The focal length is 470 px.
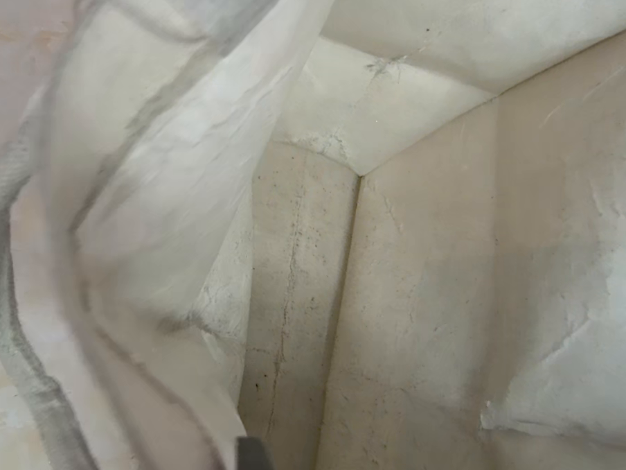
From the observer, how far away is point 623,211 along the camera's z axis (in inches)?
7.70

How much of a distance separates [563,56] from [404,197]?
0.401 feet

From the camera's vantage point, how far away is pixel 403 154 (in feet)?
1.06

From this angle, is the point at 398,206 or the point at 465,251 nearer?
the point at 465,251

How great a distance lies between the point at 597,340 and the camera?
20.8cm

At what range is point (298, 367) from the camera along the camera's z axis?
323mm

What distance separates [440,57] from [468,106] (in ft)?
0.17

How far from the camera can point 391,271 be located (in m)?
0.31

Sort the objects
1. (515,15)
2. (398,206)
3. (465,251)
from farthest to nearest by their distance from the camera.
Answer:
(398,206) > (465,251) > (515,15)

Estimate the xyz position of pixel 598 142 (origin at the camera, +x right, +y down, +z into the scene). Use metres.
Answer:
(0.104, -0.034, 0.201)

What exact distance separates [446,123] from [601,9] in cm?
10.9

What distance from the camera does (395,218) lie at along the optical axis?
1.039 ft

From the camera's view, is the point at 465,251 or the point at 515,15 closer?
the point at 515,15

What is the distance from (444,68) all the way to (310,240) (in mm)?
151

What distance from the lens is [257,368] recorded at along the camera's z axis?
0.31 meters

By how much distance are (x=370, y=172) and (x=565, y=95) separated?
0.15m

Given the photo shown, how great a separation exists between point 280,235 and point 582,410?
187 millimetres

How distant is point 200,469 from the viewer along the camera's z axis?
80mm

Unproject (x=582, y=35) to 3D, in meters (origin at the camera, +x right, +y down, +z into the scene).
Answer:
(0.097, -0.070, 0.195)

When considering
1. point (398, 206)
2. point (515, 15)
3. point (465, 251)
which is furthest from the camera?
point (398, 206)

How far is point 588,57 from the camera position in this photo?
0.686 feet

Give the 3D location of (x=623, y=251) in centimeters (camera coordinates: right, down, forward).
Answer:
(10.9, 0.5, 19.7)
